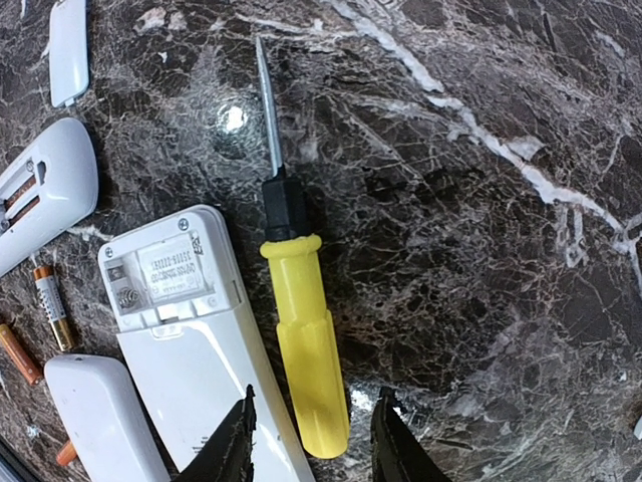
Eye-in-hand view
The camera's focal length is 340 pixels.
Give the pixel coordinates of an orange-gold battery.
<50, 301>
I want to know how far the point at <314, 47> is from the camera.
~10.7 cm.
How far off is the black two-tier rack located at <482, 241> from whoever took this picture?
No black two-tier rack in this image.
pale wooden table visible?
No.
